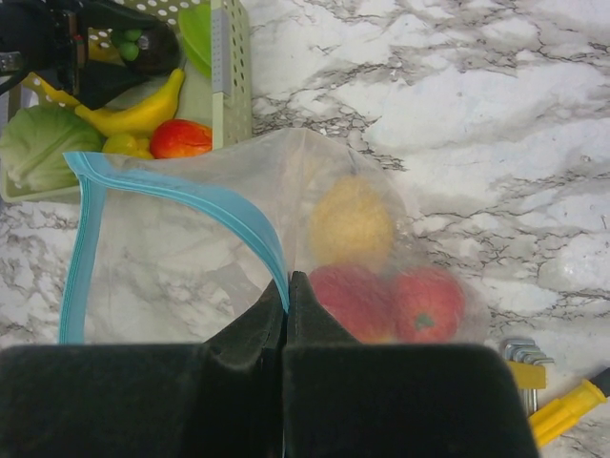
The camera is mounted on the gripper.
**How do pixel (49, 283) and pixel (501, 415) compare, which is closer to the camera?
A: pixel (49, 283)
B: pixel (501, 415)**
B: pixel (501, 415)

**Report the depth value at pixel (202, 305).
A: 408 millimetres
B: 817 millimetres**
A: 408 millimetres

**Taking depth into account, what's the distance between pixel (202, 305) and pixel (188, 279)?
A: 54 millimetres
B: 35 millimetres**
B: 35 millimetres

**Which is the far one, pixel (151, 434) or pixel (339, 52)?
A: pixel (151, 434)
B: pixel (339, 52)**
B: pixel (339, 52)

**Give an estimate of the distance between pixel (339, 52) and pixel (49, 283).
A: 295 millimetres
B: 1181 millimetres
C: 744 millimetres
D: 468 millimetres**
D: 468 millimetres

